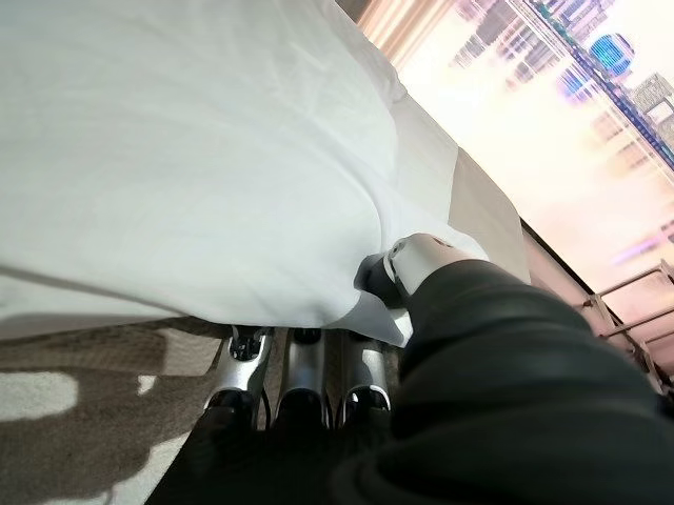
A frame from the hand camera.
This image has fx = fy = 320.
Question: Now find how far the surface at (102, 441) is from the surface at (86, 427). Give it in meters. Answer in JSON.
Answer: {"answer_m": 0.014}

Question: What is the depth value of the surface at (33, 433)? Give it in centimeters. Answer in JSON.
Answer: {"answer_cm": 20.0}

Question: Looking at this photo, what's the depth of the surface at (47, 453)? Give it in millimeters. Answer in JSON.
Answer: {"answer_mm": 199}

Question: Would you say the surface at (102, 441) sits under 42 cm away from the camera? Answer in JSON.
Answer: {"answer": true}

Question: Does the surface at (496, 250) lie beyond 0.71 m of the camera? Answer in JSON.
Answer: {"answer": true}

